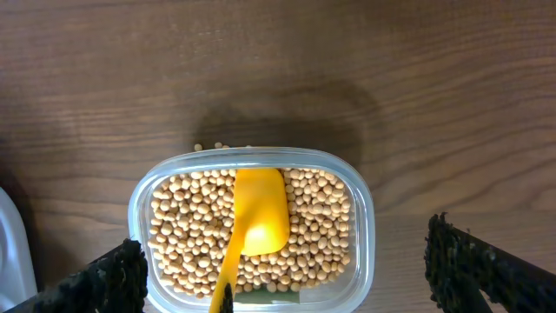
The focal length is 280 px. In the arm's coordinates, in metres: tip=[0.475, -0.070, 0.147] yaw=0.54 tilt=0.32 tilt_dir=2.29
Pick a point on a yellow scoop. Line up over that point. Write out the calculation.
Yellow scoop: at (259, 213)
Going straight down, the gripper lands at: (284, 188)
Offset right in the picture ≈ -0.015 m
Offset up in the picture ≈ -0.012 m
Picture right, in the arm's axes = (cos(yaw), sin(yaw)) = (cos(0.54), sin(0.54)) = (0.858, 0.514)
Picture up, in the arm's axes = (-sin(yaw), cos(yaw)) = (-0.514, 0.858)
Move = offset right * picture right + offset up * picture up = -0.015 * (0.858, 0.514) + (-0.012) * (-0.514, 0.858) = (-0.007, -0.018) m
Target = tip + move = (0.475, -0.070) + (-0.007, -0.018) = (0.468, -0.088) m
Length of the move = sqrt((-0.007)^2 + (-0.018)^2) = 0.019 m
Lined up before moving (within 0.02 m)? 0.019 < 0.02, so yes
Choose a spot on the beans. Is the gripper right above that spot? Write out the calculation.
Beans: at (321, 227)
Going straight down, the gripper lands at: (284, 188)
Offset right in the picture ≈ 0.027 m
Offset up in the picture ≈ -0.029 m
Picture right, in the arm's axes = (cos(yaw), sin(yaw)) = (cos(0.54), sin(0.54)) = (0.858, 0.514)
Picture up, in the arm's axes = (-sin(yaw), cos(yaw)) = (-0.514, 0.858)
Move = offset right * picture right + offset up * picture up = 0.027 * (0.858, 0.514) + (-0.029) * (-0.514, 0.858) = (0.038, -0.011) m
Target = tip + move = (0.475, -0.070) + (0.038, -0.011) = (0.513, -0.081) m
Length of the move = sqrt(0.038^2 + (-0.011)^2) = 0.040 m
Lined up (within 0.02 m)? 0.040 >= 0.02, so no
